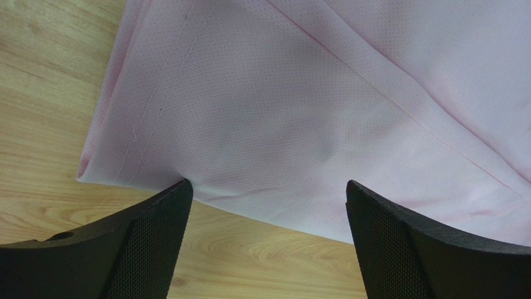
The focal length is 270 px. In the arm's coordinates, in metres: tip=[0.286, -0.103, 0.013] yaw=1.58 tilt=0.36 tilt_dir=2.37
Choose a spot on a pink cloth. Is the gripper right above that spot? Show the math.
Pink cloth: at (275, 99)
Going straight down, the gripper lands at: (262, 169)
Offset right in the image ≈ 0.006 m
Offset up in the image ≈ 0.045 m
Image right, in the arm's axes = (cos(yaw), sin(yaw)) = (cos(1.58), sin(1.58)) = (-0.009, 1.000)
Image up, in the arm's axes = (-sin(yaw), cos(yaw)) = (-1.000, -0.009)
Move = offset right · image right + offset up · image up = 0.006 · (-0.009, 1.000) + 0.045 · (-1.000, -0.009) = (-0.045, 0.006) m
New position = tip + move = (0.286, -0.103) + (-0.045, 0.006) = (0.241, -0.097) m
Length of the move = √((-0.045)² + 0.006²) = 0.045 m
Lined up (within 0.02 m)? 0.045 ≥ 0.02, so no
